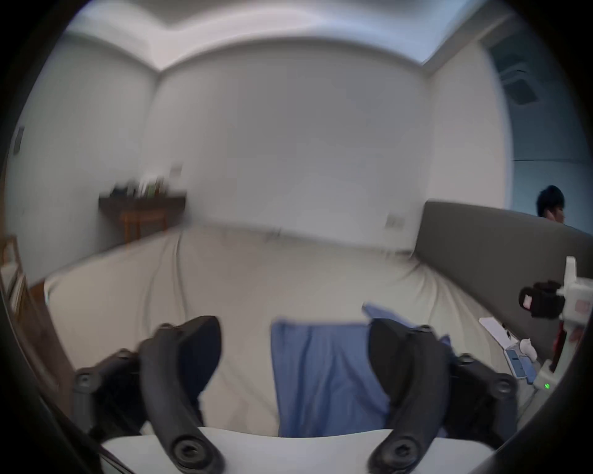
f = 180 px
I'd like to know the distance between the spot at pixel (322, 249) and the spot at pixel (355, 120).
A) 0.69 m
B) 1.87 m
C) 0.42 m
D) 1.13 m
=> D) 1.13 m
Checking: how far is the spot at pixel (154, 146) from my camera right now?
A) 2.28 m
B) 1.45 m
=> B) 1.45 m
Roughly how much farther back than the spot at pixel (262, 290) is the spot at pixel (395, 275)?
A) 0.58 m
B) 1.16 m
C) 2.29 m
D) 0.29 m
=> D) 0.29 m
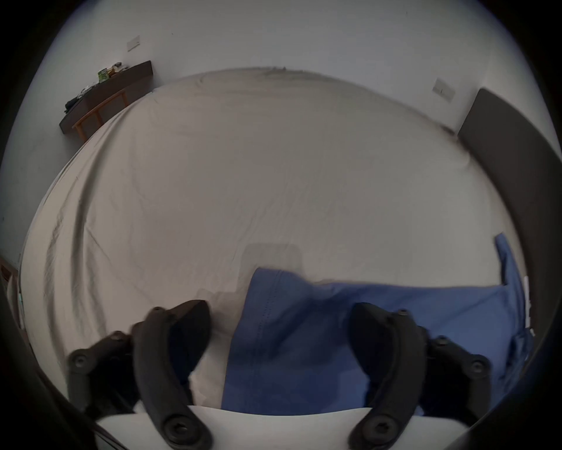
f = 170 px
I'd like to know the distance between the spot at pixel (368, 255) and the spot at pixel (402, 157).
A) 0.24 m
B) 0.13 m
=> A) 0.24 m
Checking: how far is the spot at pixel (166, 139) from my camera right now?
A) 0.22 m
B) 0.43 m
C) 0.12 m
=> A) 0.22 m
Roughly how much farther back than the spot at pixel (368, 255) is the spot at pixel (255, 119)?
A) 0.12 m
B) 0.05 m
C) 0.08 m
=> A) 0.12 m
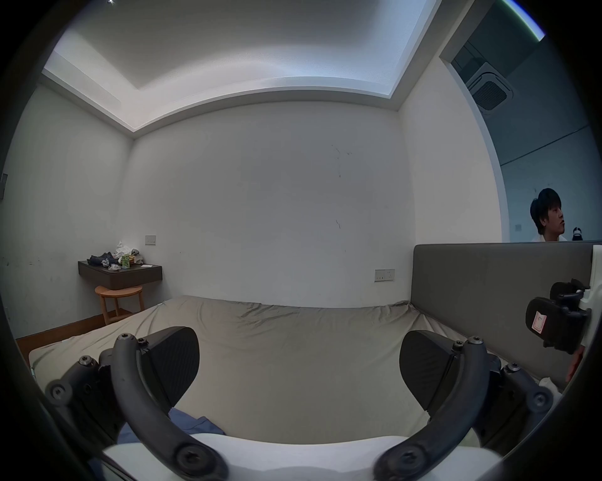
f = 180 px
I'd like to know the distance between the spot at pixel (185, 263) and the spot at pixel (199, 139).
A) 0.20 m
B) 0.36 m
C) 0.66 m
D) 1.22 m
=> D) 1.22 m
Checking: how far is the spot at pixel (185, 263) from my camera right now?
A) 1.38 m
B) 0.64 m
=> A) 1.38 m
